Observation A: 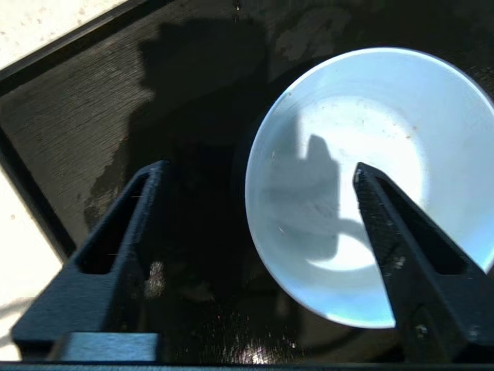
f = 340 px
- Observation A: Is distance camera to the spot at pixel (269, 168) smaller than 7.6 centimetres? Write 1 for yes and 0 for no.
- 0
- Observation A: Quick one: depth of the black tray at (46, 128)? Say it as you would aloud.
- Seventeen centimetres.
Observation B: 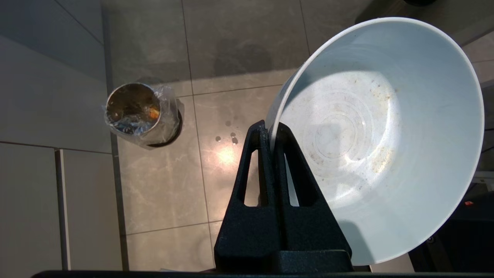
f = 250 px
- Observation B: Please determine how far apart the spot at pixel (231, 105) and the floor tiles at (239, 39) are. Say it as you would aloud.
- Thirty-three centimetres.
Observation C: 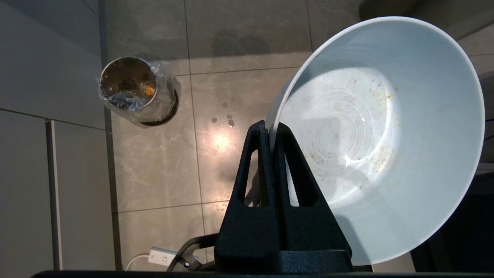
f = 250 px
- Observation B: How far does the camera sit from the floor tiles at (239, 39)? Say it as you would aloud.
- One hundred twenty-two centimetres.
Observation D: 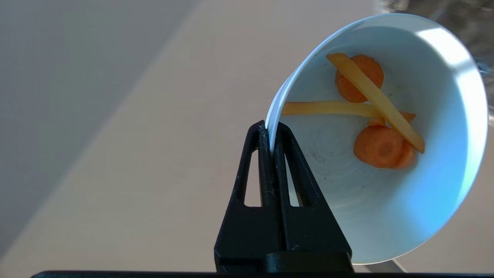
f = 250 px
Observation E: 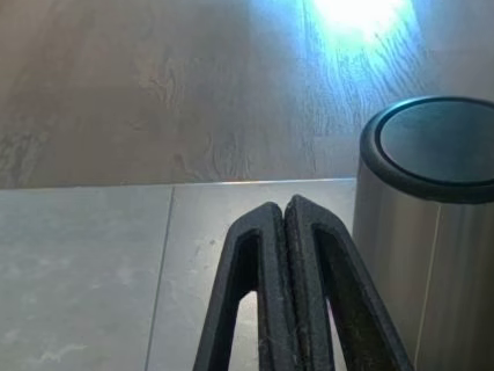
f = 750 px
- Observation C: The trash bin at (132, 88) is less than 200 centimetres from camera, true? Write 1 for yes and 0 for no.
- 1
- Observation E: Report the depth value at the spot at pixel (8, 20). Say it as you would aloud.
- One hundred seventy-eight centimetres.
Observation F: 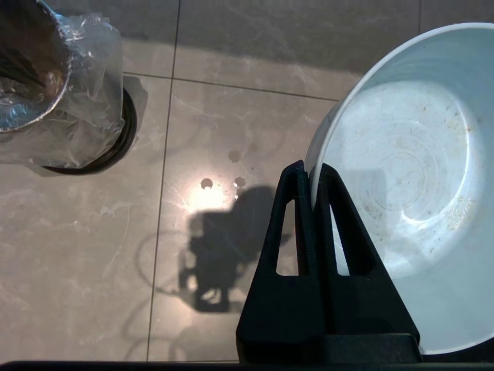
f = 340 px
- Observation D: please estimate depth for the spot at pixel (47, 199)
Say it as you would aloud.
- Twenty-three centimetres.
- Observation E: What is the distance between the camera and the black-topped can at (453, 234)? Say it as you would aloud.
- Seventy-eight centimetres.
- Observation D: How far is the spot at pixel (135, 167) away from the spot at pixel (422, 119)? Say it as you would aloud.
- Twenty-five centimetres.
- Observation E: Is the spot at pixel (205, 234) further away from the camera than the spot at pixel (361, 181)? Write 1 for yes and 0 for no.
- 1
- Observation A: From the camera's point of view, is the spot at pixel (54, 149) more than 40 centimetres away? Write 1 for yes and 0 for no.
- 0
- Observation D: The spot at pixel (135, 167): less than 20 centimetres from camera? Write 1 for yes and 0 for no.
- 0
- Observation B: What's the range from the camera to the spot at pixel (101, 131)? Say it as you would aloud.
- Ninety-eight centimetres.
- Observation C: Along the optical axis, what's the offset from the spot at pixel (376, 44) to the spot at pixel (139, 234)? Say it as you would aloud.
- Ninety-nine centimetres.
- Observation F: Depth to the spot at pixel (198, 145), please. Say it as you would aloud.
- Seventy-four centimetres.
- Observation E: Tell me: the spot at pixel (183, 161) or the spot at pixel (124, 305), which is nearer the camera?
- The spot at pixel (124, 305).
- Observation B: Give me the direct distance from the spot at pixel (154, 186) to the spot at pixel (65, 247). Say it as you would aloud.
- Forty-six centimetres.
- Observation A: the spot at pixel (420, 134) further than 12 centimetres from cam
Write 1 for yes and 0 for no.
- 1
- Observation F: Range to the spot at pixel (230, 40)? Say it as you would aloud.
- Seventy-six centimetres.
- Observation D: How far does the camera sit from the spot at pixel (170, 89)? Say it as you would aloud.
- Twenty-three centimetres.
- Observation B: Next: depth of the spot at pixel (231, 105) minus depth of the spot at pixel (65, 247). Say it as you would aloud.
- Fifty centimetres.
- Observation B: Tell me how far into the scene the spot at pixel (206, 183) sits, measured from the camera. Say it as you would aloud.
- One hundred fifteen centimetres.
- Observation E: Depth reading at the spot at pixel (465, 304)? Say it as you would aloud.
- Eighty-four centimetres.
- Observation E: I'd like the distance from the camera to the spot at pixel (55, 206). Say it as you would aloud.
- One hundred twenty-four centimetres.
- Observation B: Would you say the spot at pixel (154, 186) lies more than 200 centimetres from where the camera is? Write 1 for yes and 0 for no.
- 0
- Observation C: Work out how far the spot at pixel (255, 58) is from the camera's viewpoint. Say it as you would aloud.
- One hundred nineteen centimetres.
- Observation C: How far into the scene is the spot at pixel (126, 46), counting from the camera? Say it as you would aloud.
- One hundred thirteen centimetres.
